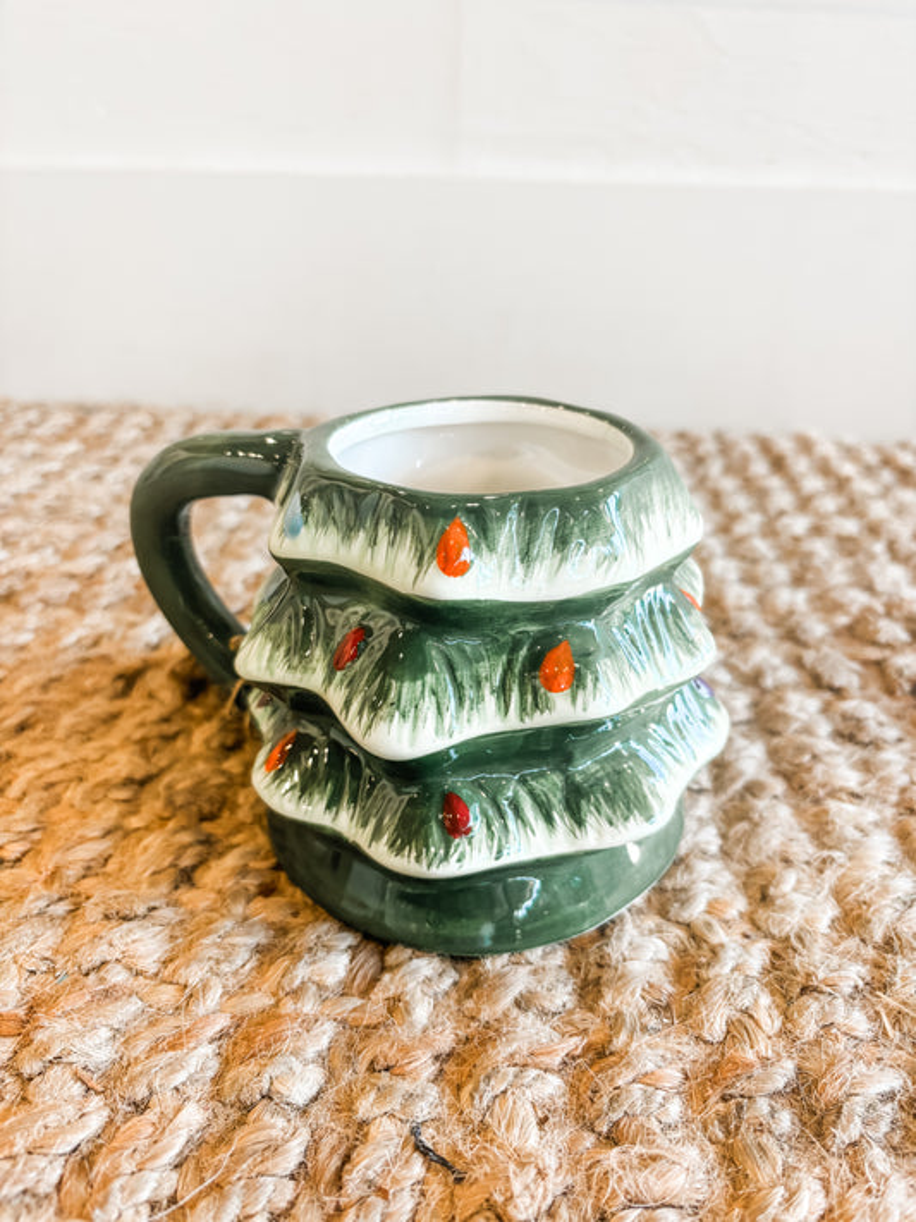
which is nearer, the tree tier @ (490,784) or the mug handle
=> The tree tier.
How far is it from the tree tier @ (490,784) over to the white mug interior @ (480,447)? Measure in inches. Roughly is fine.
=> 4 inches.
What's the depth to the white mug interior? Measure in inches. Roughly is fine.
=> 16 inches.
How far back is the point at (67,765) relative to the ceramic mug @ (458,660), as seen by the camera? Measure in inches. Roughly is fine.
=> 3 inches.
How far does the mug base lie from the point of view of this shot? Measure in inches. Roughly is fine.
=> 13 inches.
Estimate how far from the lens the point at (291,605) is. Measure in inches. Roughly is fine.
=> 14 inches.
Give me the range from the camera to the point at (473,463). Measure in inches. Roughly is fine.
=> 16 inches.
